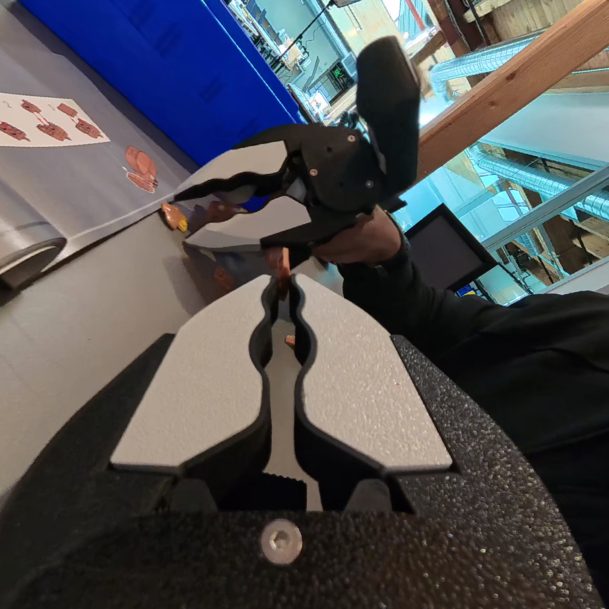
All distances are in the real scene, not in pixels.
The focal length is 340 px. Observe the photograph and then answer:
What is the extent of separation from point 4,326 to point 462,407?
15.1 cm

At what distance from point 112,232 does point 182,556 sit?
0.599ft

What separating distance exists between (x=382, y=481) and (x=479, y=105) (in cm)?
195.6

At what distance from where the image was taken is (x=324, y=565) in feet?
0.152

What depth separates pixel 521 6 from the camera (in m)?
4.218

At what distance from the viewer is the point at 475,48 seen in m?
5.189

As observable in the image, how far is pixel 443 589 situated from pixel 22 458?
0.405 feet

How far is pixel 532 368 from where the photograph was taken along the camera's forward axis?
1.151 ft

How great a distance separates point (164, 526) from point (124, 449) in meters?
0.020

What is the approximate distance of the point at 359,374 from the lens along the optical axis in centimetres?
8.3

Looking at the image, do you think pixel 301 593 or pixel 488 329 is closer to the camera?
pixel 301 593

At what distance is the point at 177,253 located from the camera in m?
0.236

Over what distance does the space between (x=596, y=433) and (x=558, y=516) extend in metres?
0.291

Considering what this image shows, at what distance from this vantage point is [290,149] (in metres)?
0.264

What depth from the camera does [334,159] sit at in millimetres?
262

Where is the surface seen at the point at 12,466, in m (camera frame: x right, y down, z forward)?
(-0.091, 0.051, 0.101)

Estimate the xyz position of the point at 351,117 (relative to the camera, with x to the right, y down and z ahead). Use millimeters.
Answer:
(609, -2468, 4631)

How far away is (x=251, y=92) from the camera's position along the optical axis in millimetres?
305

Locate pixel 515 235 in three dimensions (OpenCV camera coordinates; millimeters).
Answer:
(1784, -576, 3048)
